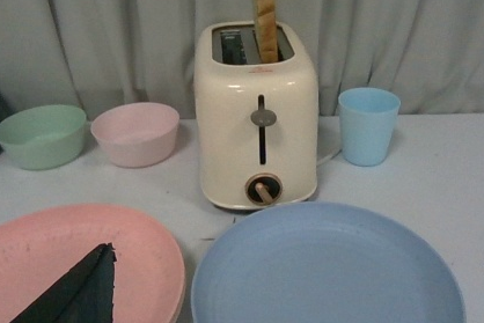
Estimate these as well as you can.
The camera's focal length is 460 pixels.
To aim the arm at the blue plate at 328,302, jog it 6 centimetres to the right and 25 centimetres down.
The range from the camera to the blue plate at 328,302 is 40 centimetres.
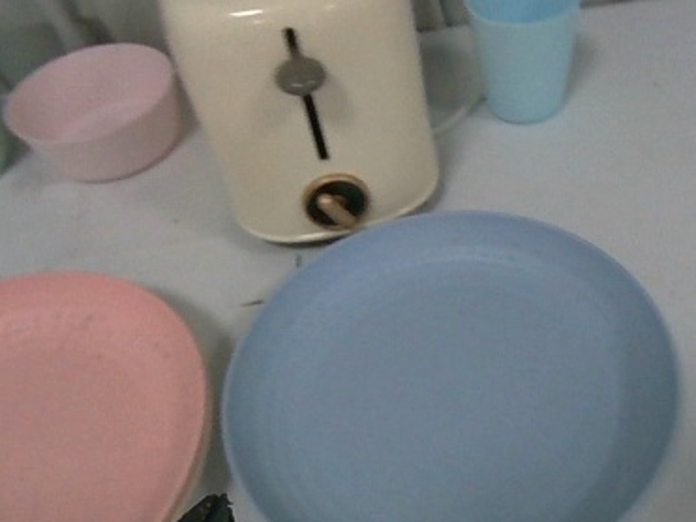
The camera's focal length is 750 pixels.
To aim the arm at the cream toaster at 297,61, jog it 8 centimetres to the left and 0 centimetres up.
The range from the camera to the cream toaster at 297,61 is 36 centimetres.
